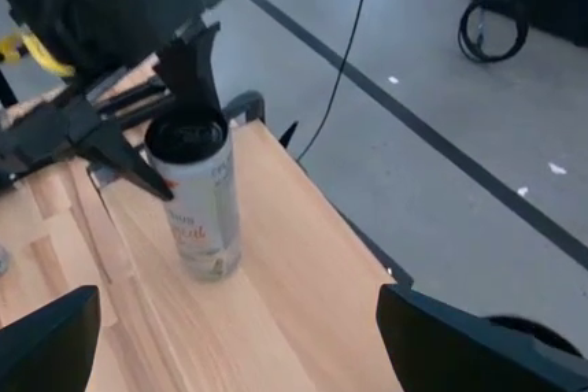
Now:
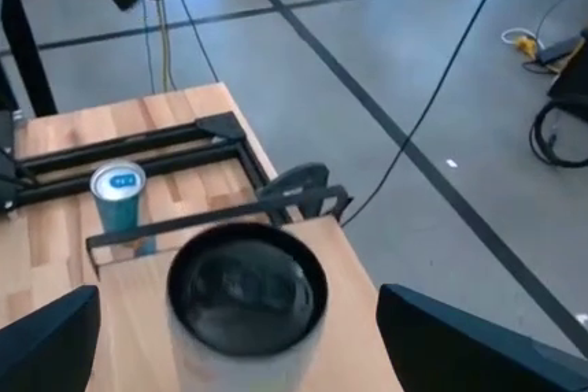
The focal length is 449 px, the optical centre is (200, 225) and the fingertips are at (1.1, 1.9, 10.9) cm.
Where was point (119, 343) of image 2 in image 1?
[128, 233]
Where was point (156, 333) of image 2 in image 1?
[151, 223]
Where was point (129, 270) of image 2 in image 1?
[123, 187]
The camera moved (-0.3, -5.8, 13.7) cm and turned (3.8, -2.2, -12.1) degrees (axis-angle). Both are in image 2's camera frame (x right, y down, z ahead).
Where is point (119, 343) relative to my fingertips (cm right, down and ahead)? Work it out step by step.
Same point in image 1: (128, 233)
Lens distortion: small
Corrected for the turn = (128, 233) rotated by (-3.8, 2.2, 12.1) degrees = (142, 249)
Shift in y = 249 − 343 = -94 px
Pixels from centre = 249 − 225 = 24 px
Depth = (focal length × move down − pixels from centre × move ahead) ÷ shift = (449 × (-5.8) − 24 × 13.7) ÷ (-94) = (-2604.2 − 328.8) ÷ (-94) = -2933 ÷ (-94) = 31.2 cm
Right of the camera = (x − centre x) × depth ÷ focal length = (119 − 200) × 31.2 ÷ 449 = -5.6 cm
Down from the camera = (y − centre y) × depth ÷ focal length = (343 − 225) × 31.2 ÷ 449 = 8.2 cm
From the fingertips = (right, down, depth) − fingertips = (-5.6, 8.2, 31.2) − (1.1, 1.9, 10.9) = (-6.7, 6.3, 20.3) cm
Is that point where the fingertips would close? no
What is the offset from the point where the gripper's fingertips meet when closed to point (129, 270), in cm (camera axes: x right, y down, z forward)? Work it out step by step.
Same point in image 1: (123, 187)
Lens distortion: small
Corrected for the turn = (123, 187) rotated by (-3.8, 2.2, 12.1) degrees = (147, 203)
Shift in y = 203 − 270 = -67 px
Pixels from centre = 203 − 225 = -22 px
Depth = (focal length × move down − pixels from centre × move ahead) ÷ shift = (449 × (-5.8) − (-22) × 13.7) ÷ (-67) = (-2604.2 − (-301.4)) ÷ (-67) = -2302.8 ÷ (-67) = 34.4 cm
Right of the camera = (x − centre x) × depth ÷ focal length = (129 − 200) × 34.4 ÷ 449 = -5.4 cm
Down from the camera = (y − centre y) × depth ÷ focal length = (270 − 225) × 34.4 ÷ 449 = 3.4 cm
From the fingertips = (right, down, depth) − fingertips = (-5.4, 3.4, 34.4) − (1.1, 1.9, 10.9) = (-6.5, 1.5, 23.5) cm
Is that point where the fingertips would close? no
